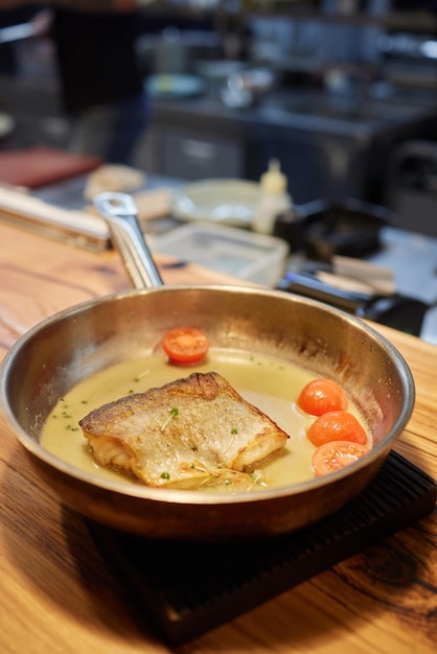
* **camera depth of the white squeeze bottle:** 1.98 meters
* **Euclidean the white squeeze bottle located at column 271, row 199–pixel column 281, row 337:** 0.72 meters
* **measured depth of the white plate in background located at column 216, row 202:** 2.17 meters
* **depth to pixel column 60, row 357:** 1.23 meters
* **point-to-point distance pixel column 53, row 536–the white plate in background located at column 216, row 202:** 1.22 meters
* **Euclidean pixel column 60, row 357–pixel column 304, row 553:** 0.40 meters
